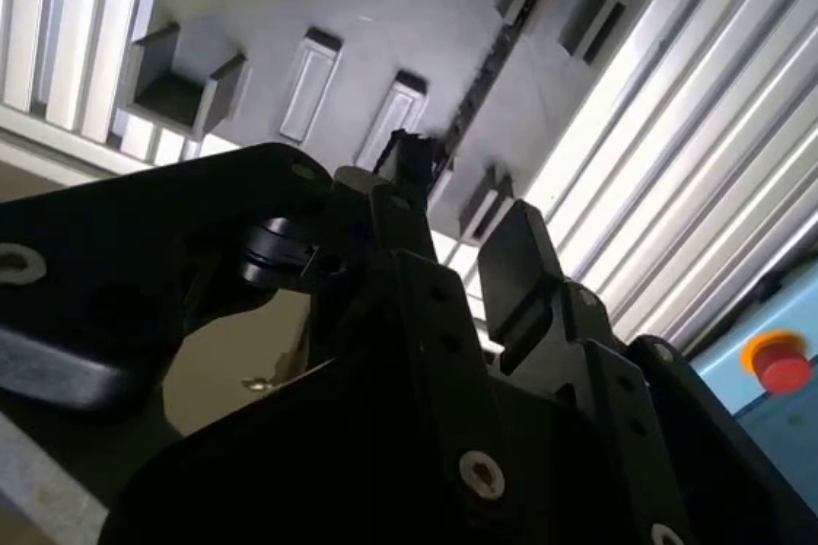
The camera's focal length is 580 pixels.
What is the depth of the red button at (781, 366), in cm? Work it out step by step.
Real size: about 2.8 cm
Opposite edges: (774, 345), (789, 390)
Size in the image = sqrt((789 - 774)^2 + (390 - 345)^2) = 47 px
Depth = focal length * real size / size in the image = 580 * 2.8 / 47 = 34.6 cm
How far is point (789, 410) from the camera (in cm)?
37.1
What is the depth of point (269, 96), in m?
0.293
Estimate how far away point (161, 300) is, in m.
0.069
